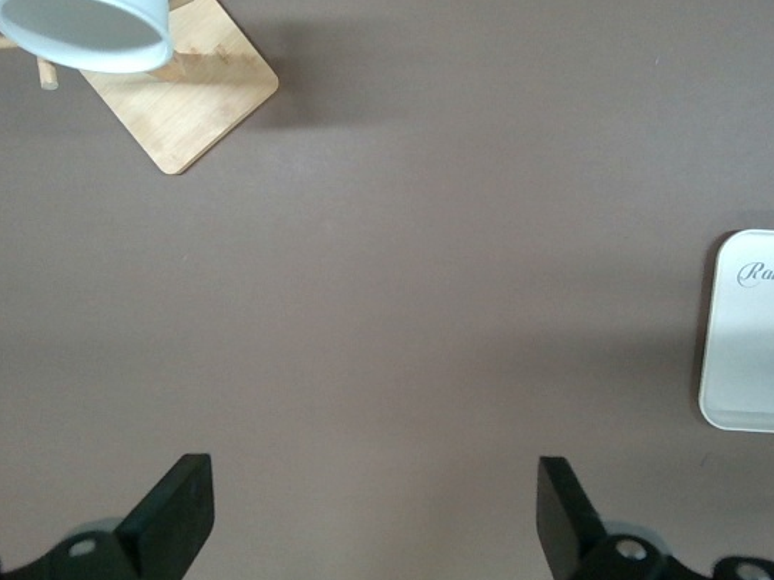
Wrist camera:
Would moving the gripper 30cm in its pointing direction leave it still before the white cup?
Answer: No
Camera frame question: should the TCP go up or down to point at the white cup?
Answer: Up
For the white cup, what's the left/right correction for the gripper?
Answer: 16.8cm to the left
